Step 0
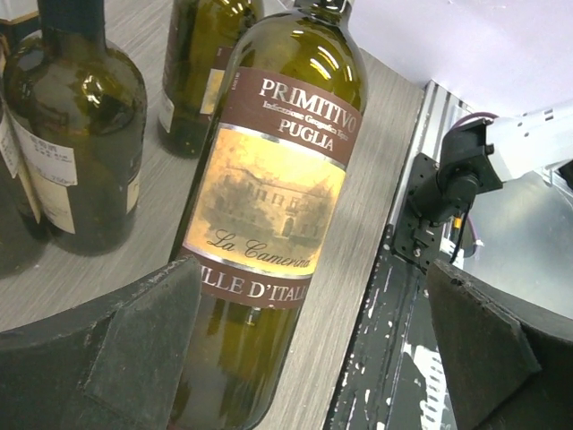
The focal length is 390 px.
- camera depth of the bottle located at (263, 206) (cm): 16.9
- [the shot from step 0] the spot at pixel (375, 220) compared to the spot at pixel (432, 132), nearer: spot at pixel (375, 220)
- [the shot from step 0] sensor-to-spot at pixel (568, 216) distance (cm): 69.5
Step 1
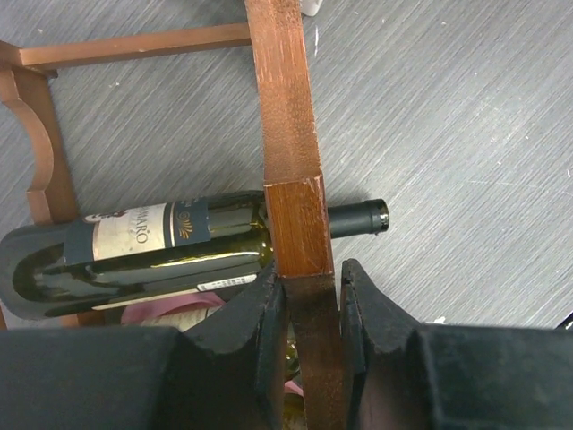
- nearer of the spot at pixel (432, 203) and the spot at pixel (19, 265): spot at pixel (19, 265)
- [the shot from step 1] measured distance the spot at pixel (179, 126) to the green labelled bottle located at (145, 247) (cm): 12.2
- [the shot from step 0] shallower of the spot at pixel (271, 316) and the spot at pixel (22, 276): spot at pixel (271, 316)
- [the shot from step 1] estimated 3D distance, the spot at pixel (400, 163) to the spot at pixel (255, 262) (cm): 16.7
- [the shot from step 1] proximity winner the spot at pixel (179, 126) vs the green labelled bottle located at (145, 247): green labelled bottle located at (145, 247)
